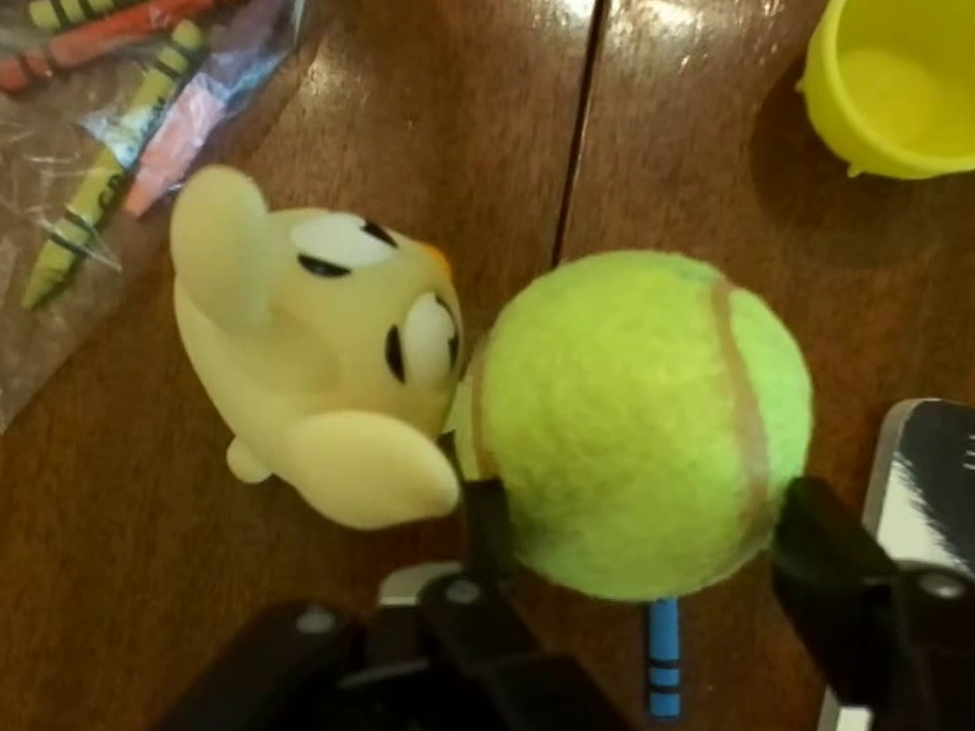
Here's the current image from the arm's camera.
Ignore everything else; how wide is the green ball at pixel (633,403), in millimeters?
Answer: ~54 millimeters
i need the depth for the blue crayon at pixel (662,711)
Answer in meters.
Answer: ~0.256 meters
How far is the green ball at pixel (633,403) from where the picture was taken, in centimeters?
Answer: ~14.6 centimeters
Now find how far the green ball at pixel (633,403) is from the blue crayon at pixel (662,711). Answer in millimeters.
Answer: ~138 millimeters
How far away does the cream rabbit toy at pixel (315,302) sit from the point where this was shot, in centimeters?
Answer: ~16.2 centimeters
